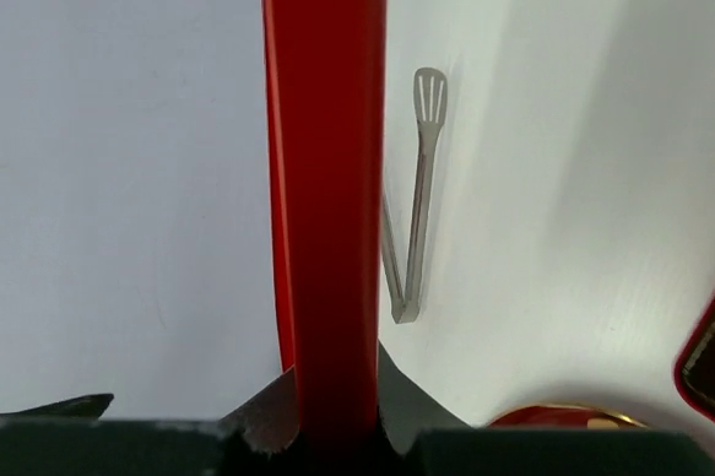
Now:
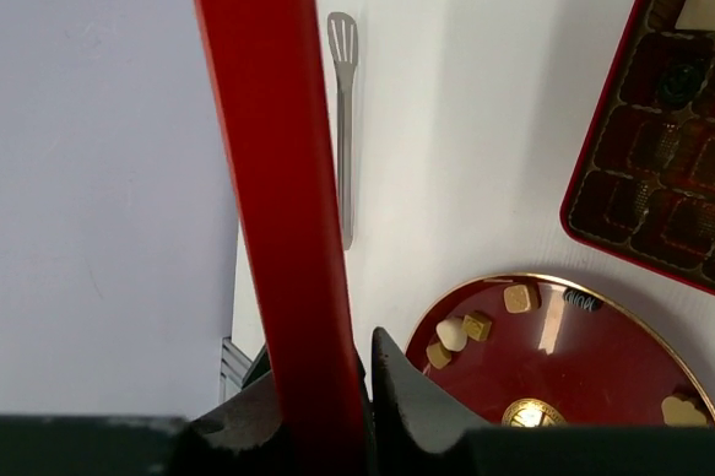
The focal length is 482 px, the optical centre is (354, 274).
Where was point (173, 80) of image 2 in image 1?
[255, 120]
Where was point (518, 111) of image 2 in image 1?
[628, 210]
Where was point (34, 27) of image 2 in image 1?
[127, 71]
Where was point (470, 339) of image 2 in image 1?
hidden
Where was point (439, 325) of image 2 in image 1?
hidden
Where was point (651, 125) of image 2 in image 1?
out of view
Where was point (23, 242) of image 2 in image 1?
[100, 273]
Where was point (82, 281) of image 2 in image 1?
[151, 312]
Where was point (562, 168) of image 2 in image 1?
[679, 291]
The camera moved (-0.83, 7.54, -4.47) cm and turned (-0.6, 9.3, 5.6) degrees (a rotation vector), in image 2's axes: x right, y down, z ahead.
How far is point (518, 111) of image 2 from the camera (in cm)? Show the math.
Match in image 1: (628, 210)
Lens distortion: small
Without the rotation = (628, 210) rotated by (0.6, -9.3, -5.6) degrees = (526, 189)
Disparity in y = 189 - 111 = 78 px
Pixels from centre = 189 - 274 = -85 px
Depth = (focal length · move down - pixels from centre · move ahead) / disparity = (482 · 7.54 - (-85) · (-4.47)) / 78 = (3634.28 - 379.95) / 78 = 3254.33 / 78 = 41.7 cm
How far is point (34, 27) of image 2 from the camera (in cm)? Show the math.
Match in image 1: (127, 71)
Lens distortion: small
Without the rotation = (127, 71) rotated by (0.6, -9.3, -5.6) degrees = (-1, 74)
Disparity in y = 74 - 27 = 47 px
Pixels from centre = 74 - 274 = -200 px
Depth = (focal length · move down - pixels from centre · move ahead) / disparity = (482 · 7.54 - (-200) · (-4.47)) / 47 = (3634.28 - 894) / 47 = 2740.28 / 47 = 58.3 cm
